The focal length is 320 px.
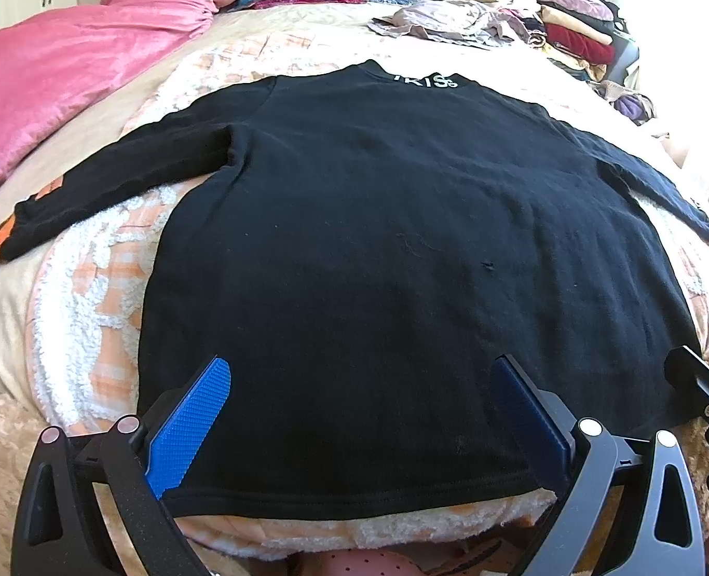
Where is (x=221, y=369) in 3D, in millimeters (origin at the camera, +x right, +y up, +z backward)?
(-47, -29, -104)

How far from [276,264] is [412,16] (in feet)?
2.84

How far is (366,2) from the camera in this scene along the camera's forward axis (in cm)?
117.3

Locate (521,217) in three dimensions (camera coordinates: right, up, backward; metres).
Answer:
(0.117, 0.049, -0.199)

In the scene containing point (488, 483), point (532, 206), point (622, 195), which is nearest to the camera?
point (488, 483)

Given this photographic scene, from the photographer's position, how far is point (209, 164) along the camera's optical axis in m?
0.23

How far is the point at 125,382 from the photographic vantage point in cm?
14.2

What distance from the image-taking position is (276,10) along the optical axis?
97.8cm

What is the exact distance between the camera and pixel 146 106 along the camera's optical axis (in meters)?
0.33

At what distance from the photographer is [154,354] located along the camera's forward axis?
134 millimetres

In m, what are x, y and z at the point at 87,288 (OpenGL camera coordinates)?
(-0.181, -0.003, -0.161)

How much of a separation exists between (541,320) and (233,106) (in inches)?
13.00

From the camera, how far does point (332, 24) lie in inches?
27.41

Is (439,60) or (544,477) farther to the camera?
(439,60)

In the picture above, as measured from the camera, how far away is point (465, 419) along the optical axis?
0.14 meters

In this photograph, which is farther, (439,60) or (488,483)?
(439,60)

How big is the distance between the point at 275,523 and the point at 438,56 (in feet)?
2.29

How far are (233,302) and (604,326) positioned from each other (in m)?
0.23

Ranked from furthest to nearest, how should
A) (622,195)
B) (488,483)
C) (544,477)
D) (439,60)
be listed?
1. (439,60)
2. (622,195)
3. (488,483)
4. (544,477)

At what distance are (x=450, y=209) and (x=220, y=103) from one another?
0.26m

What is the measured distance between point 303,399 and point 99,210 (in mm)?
230

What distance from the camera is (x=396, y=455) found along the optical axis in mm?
139

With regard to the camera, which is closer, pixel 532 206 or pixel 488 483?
pixel 488 483
